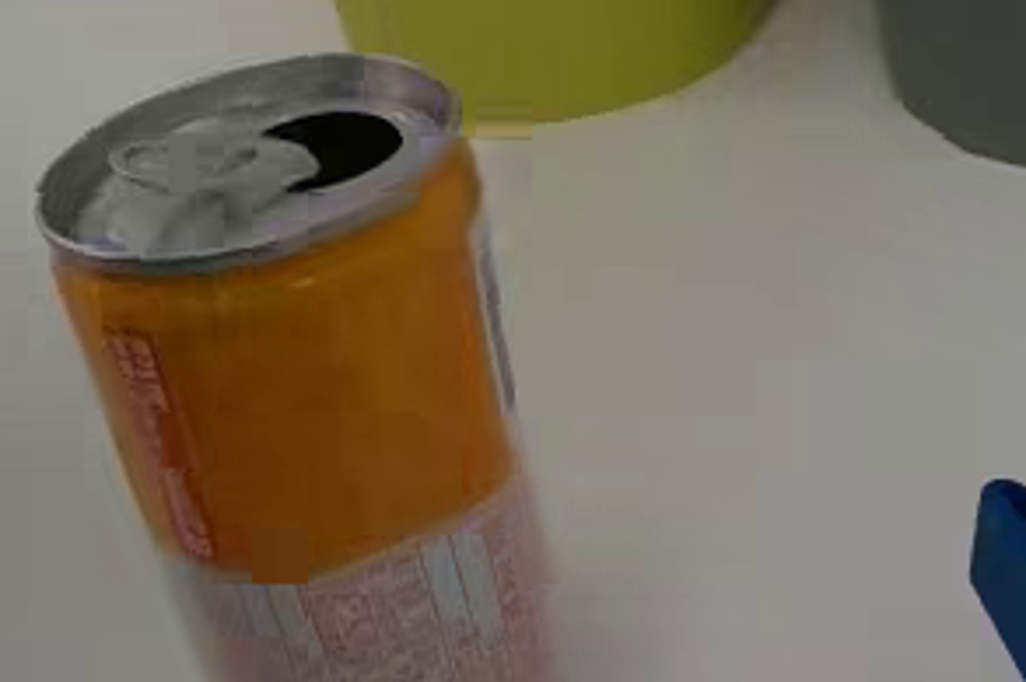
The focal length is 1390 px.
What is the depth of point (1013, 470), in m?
0.281
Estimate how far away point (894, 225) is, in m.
0.372
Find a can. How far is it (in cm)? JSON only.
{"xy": [299, 341], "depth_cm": 14.7}
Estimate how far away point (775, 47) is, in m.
0.491
